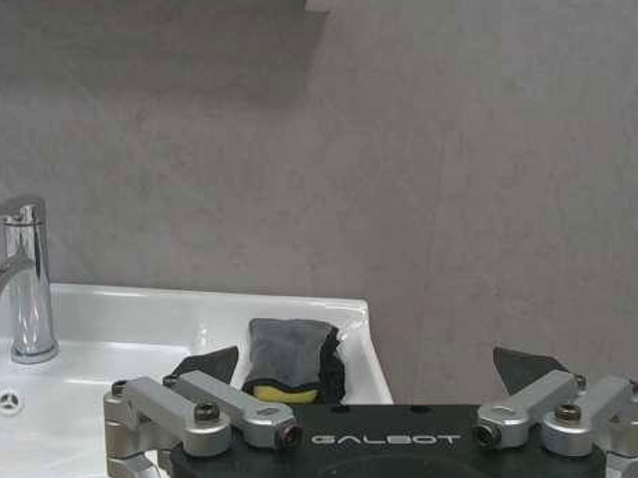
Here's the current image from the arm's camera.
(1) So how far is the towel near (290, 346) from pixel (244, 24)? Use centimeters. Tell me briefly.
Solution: The distance separating the towel near (290, 346) and pixel (244, 24) is roughly 38.6 cm.
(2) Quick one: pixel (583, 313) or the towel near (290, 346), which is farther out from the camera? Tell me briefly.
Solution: Of the towel near (290, 346) and pixel (583, 313), the camera is farther from pixel (583, 313).
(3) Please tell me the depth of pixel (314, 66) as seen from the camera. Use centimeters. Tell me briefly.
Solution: Looking through the camera, pixel (314, 66) is about 66.3 cm away.
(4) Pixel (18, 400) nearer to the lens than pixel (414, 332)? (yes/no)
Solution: yes
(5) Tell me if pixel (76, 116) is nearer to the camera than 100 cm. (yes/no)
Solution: yes
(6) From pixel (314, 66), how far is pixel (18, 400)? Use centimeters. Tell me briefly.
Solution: The actual distance between pixel (314, 66) and pixel (18, 400) is close to 51.2 cm.
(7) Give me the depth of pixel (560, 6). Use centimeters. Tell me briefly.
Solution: In camera coordinates, pixel (560, 6) has a depth of 66.3 cm.
